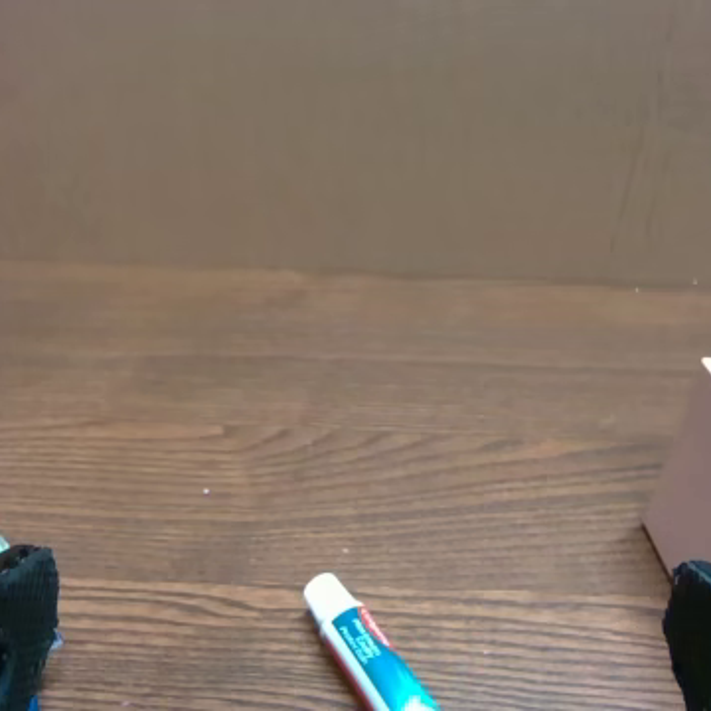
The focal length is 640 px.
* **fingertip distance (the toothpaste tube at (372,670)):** 17 centimeters.
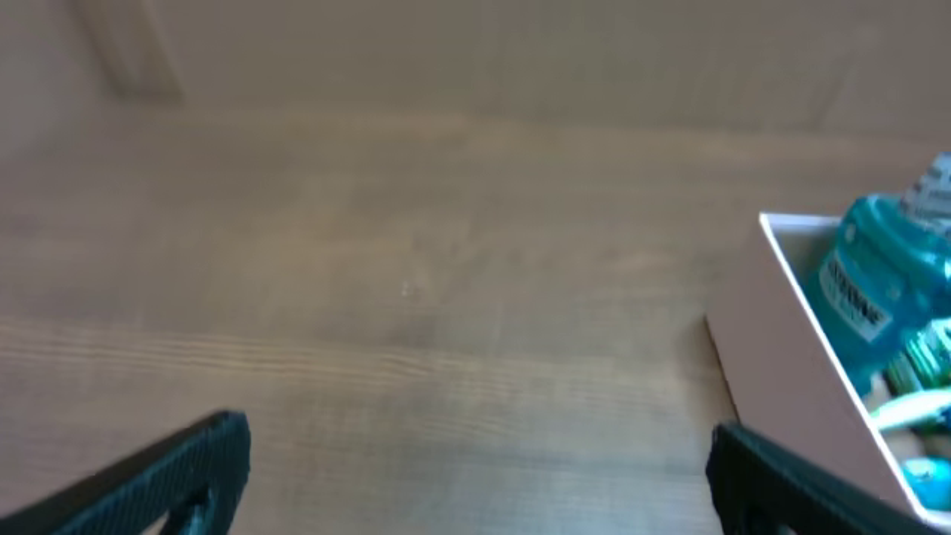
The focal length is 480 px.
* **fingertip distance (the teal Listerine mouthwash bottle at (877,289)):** 28 centimeters.
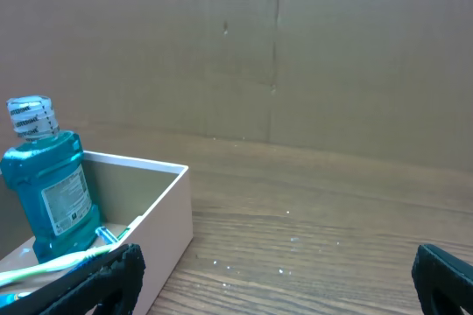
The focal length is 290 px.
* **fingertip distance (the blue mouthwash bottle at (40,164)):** 27 centimeters.
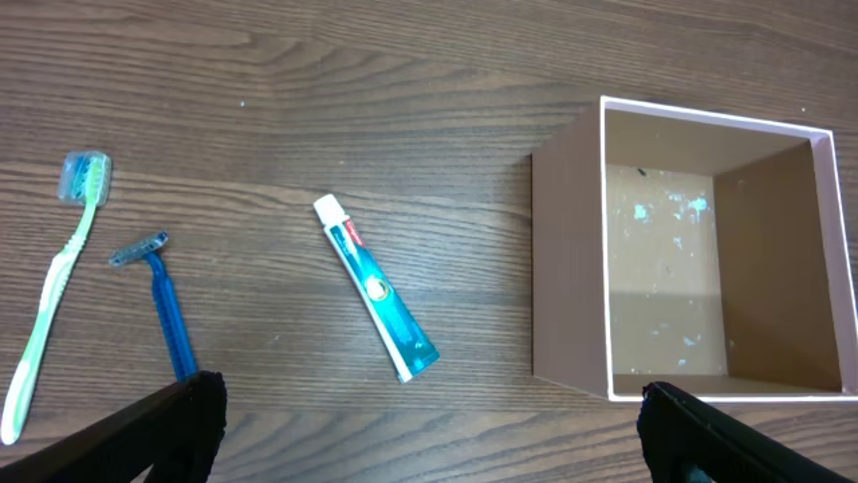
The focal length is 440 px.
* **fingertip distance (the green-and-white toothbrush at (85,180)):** 31 centimeters.
